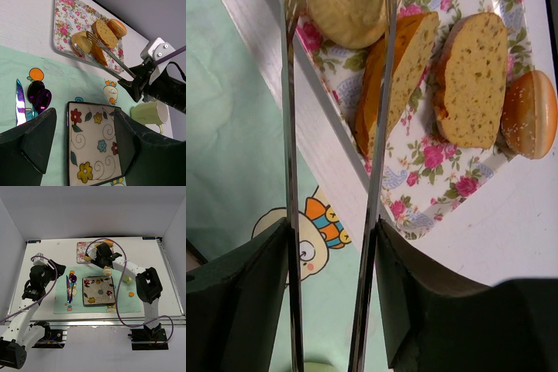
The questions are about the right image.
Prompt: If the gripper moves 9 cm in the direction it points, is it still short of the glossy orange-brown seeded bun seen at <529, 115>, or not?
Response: Yep

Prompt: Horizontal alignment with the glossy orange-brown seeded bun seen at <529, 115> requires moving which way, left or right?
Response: Right

